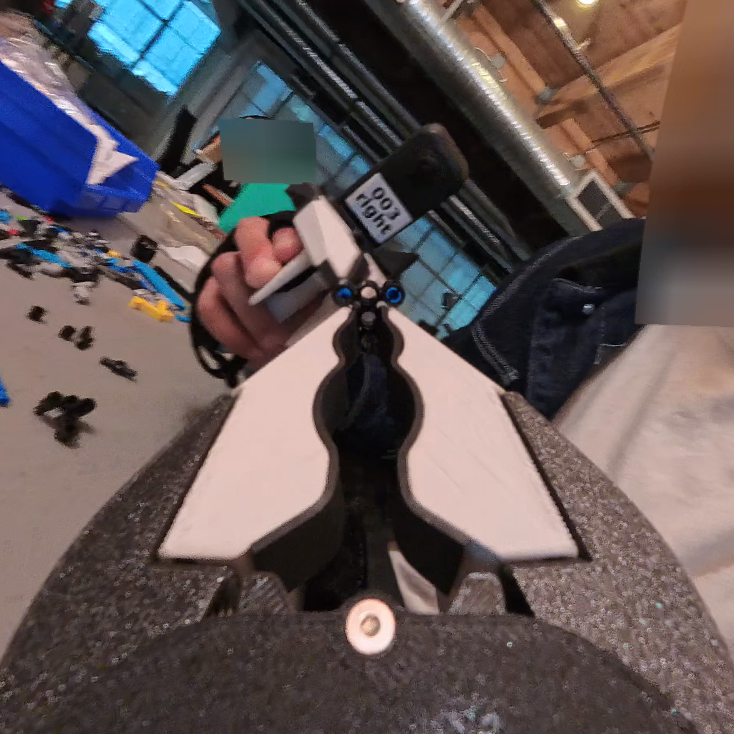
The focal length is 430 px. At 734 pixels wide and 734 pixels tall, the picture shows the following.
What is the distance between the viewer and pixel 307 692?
0.05 m

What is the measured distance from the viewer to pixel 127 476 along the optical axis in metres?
0.23

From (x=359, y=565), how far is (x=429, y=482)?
9.09 inches

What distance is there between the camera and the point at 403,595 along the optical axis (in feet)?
1.03

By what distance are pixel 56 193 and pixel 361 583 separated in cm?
48.1

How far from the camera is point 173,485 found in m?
0.07

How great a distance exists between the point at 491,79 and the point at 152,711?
4.05m

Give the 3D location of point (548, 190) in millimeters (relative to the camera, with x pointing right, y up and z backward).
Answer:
(1632, 1578, -3711)

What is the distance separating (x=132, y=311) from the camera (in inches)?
16.08

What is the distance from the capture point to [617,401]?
28.3 centimetres

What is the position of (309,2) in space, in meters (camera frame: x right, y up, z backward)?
(-0.621, 4.001, -4.527)

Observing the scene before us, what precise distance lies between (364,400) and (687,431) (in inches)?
9.34

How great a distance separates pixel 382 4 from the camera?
310.4 centimetres

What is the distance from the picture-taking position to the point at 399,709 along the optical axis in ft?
0.15

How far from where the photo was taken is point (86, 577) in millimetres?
62

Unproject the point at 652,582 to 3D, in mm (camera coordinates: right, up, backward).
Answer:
(40, -30, -60)

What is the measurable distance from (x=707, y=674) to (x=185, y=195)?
1.78 meters

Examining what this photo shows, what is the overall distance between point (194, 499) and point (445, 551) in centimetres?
4.2
